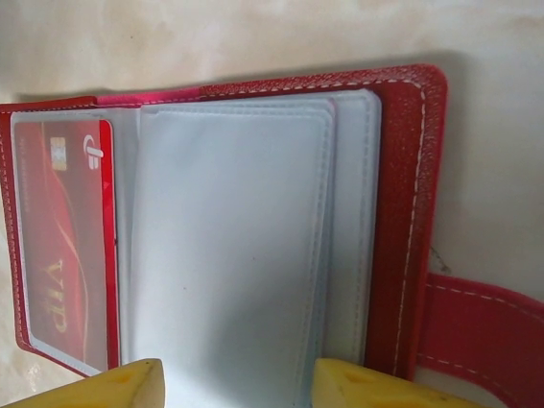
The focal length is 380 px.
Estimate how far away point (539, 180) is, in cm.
6.9
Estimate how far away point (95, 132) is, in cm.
11.5
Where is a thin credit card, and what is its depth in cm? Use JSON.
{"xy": [62, 167], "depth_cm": 12.7}
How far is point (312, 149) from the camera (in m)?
0.08
